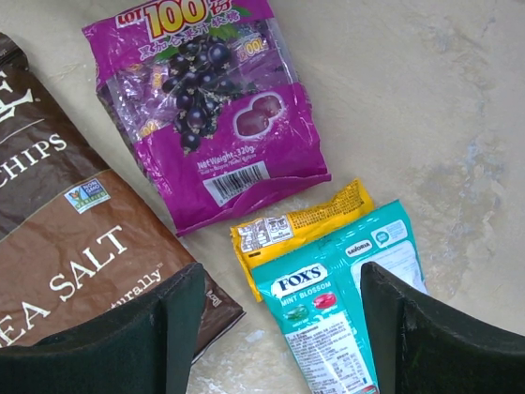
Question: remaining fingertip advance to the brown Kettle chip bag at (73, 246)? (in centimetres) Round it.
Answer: That'd be 7 cm.

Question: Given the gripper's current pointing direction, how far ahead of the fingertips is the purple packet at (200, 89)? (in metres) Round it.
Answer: Around 0.15 m to go.

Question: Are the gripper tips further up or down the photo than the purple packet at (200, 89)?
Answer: In the photo, the gripper tips appear further down.

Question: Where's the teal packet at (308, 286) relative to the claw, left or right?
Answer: Confirmed: right.

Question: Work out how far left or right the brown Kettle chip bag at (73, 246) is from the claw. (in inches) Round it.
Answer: Maybe 6 in to the left.

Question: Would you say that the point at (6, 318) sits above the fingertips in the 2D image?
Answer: No.

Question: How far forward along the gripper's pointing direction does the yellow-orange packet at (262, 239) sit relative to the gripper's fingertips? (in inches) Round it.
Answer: Around 4 in to go.

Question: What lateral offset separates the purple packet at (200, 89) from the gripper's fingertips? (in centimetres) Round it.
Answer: About 6 cm to the left, I think.

